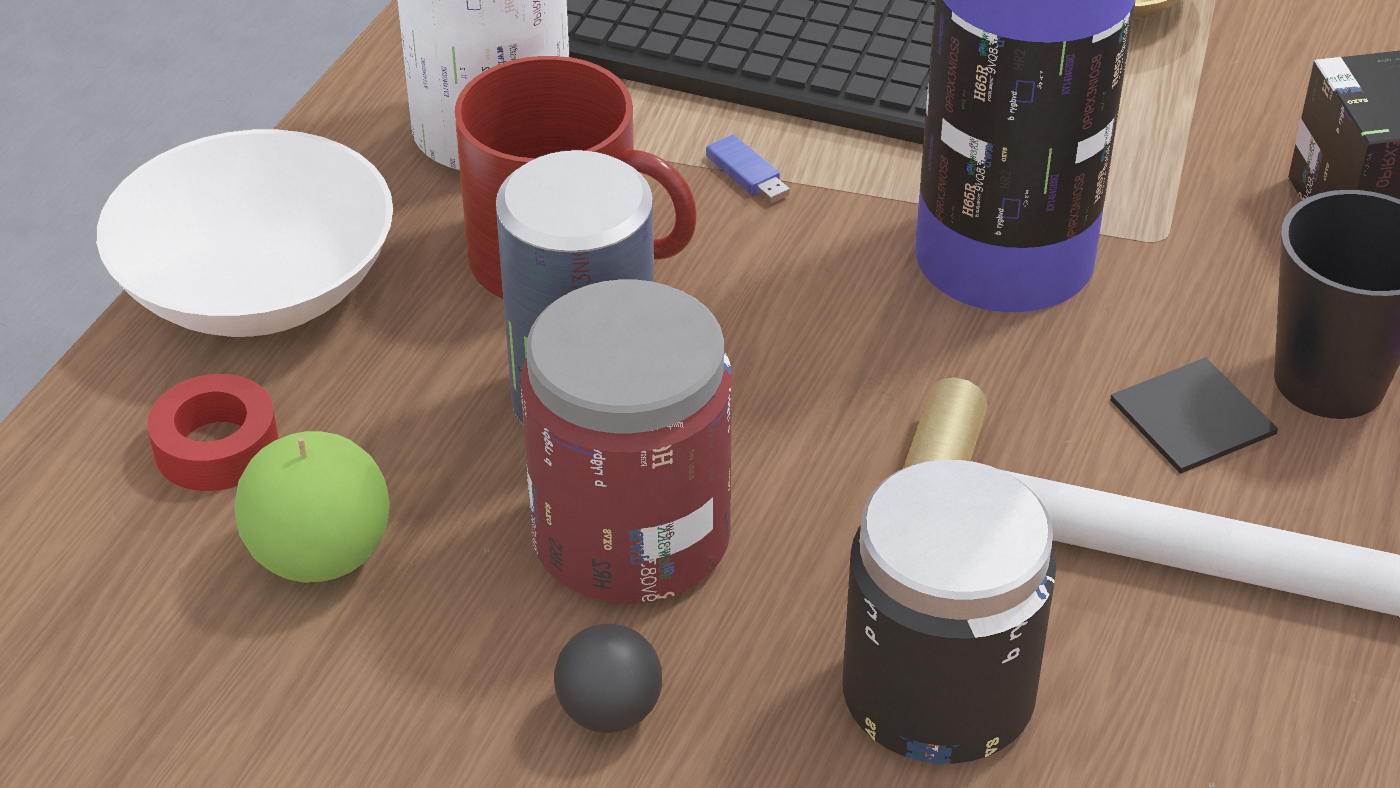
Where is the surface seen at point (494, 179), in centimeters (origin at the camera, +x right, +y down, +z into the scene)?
(-9.4, -9.8, 105.4)

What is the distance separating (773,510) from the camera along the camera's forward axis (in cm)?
100.3

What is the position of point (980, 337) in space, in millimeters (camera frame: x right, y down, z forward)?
(132, -27, 1085)

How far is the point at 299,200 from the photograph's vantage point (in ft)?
3.723

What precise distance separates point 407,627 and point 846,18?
466 mm

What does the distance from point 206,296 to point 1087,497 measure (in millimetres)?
429

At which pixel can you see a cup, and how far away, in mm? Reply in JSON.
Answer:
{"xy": [1330, 319], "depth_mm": 998}

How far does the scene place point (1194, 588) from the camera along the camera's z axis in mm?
970

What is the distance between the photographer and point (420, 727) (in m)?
0.918

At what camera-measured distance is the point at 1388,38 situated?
49.62 inches

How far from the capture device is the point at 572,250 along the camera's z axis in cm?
94.8

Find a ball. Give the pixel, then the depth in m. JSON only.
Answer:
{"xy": [608, 678], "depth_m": 0.887}

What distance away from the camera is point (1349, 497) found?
1.009m

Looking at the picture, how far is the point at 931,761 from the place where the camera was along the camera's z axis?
2.942 feet

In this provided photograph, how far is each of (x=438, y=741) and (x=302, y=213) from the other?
33.0cm

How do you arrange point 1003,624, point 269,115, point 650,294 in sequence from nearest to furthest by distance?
point 1003,624
point 650,294
point 269,115

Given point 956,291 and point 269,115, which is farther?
point 269,115

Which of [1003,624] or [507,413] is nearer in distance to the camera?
[1003,624]

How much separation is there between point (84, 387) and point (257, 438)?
0.347 feet
